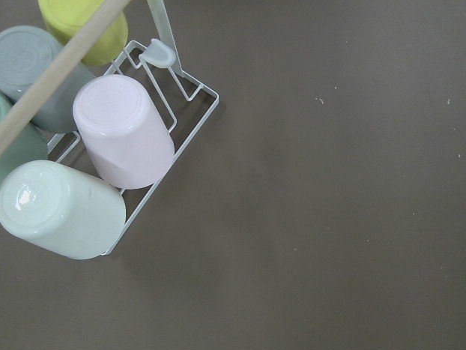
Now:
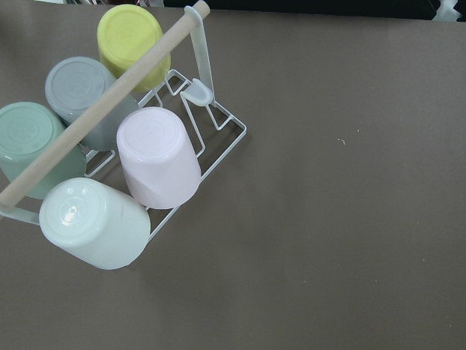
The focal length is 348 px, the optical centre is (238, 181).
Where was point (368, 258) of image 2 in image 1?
[358, 218]
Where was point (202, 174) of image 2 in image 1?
[176, 149]
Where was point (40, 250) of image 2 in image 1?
[10, 249]
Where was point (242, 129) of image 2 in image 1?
[214, 97]
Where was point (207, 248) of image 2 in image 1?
[191, 226]
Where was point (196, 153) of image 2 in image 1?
[168, 126]
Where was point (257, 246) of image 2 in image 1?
[243, 219]
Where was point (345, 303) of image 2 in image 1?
[339, 266]
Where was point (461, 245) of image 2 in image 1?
[449, 194]
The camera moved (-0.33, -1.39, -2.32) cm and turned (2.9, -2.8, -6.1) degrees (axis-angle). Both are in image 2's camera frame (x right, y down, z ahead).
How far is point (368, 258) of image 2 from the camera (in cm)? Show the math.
In image 1: (358, 218)
Lens distortion: small
With the camera's turn undone = (358, 218) rotated by (-2.9, 2.8, 6.1) degrees = (373, 251)
Parallax in y = 251 - 258 = -7 px, too small to triangulate
Depth ≈ 42.4 cm
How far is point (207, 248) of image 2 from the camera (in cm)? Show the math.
In image 1: (191, 226)
Lens distortion: small
With the camera's turn undone = (191, 226) rotated by (-2.9, 2.8, 6.1) degrees = (202, 239)
Parallax in y = 239 - 248 = -9 px, too small to triangulate
Depth ≈ 42.3 cm
